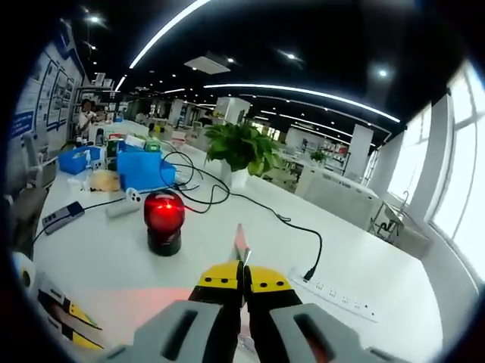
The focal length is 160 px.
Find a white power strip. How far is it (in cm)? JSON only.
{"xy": [354, 305], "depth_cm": 25.0}
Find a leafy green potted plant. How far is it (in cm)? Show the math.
Pixel: (245, 151)
Opposite edges: (222, 125), (258, 175)
Size in pixels = √((258 - 222)² + (175 - 125)²) = 62 px
Real size ≈ 26.9 cm
Distance from the camera = focal length · real size / size in pixels = 160 · 26.9 / 62 = 69.4 cm
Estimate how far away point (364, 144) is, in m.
3.993
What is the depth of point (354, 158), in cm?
425.4
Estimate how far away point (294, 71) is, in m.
2.756
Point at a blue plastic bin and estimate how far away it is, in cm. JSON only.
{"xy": [142, 170], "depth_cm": 44.8}
